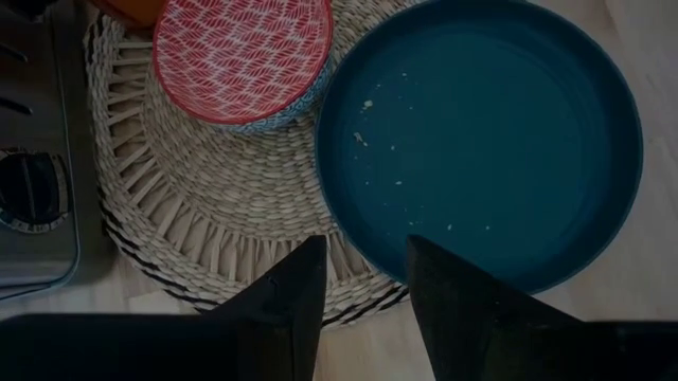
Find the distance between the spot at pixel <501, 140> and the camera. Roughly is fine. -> 24 centimeters
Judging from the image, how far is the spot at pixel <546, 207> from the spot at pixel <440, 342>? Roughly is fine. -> 19 centimeters
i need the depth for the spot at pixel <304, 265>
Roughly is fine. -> 8 centimeters
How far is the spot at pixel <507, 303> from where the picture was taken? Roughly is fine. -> 6 centimeters
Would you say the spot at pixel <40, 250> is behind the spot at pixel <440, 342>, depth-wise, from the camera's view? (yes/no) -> yes
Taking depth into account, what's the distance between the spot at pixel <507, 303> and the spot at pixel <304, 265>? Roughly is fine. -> 4 centimeters
